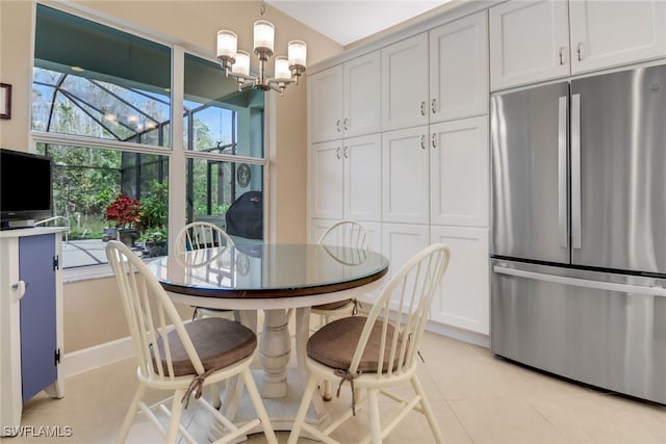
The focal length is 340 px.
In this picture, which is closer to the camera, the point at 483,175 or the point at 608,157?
the point at 608,157

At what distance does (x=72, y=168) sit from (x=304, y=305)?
2.04m

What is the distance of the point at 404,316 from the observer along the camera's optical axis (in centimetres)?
289

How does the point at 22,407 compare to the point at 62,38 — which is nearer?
the point at 22,407

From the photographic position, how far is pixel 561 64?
6.73ft

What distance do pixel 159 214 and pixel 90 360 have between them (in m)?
1.09

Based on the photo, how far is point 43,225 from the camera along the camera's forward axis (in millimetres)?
2158

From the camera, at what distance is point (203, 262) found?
1664 millimetres

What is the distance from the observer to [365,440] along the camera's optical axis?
4.08ft

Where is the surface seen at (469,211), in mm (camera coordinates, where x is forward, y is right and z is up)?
(2482, 1007, 77)

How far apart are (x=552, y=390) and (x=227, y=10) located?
3.73 m

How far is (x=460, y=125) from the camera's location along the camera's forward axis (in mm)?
2518

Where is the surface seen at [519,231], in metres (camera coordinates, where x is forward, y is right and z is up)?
(2.18, 1.21, -0.06)

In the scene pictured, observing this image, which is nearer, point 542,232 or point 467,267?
point 542,232

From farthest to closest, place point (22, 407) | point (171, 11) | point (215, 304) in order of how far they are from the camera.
point (171, 11) > point (22, 407) > point (215, 304)

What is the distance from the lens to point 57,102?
2.16 metres

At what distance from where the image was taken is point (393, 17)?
3.55 m

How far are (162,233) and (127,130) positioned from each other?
2.66ft

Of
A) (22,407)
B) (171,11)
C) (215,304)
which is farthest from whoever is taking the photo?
(171,11)

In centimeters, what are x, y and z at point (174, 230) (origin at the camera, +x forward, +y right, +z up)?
(274, -129, -7)

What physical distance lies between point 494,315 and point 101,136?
300cm

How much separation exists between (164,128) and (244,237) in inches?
48.2

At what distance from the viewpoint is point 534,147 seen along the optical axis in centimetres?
211
